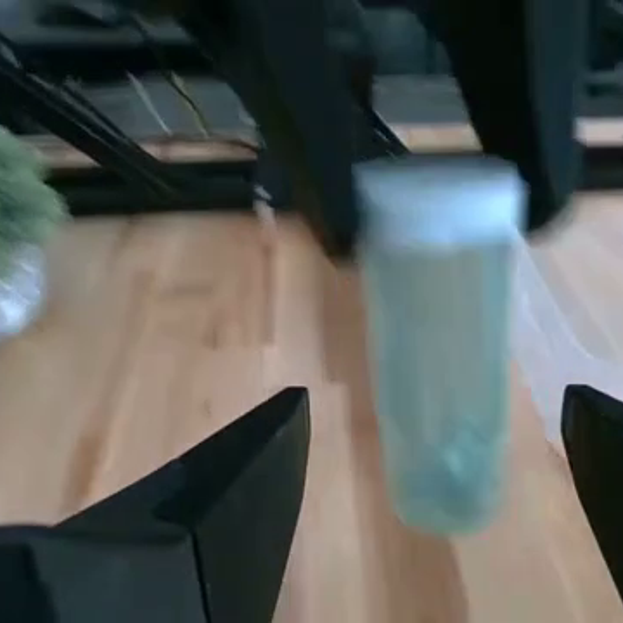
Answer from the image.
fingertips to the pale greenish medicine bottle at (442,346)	2.3 cm
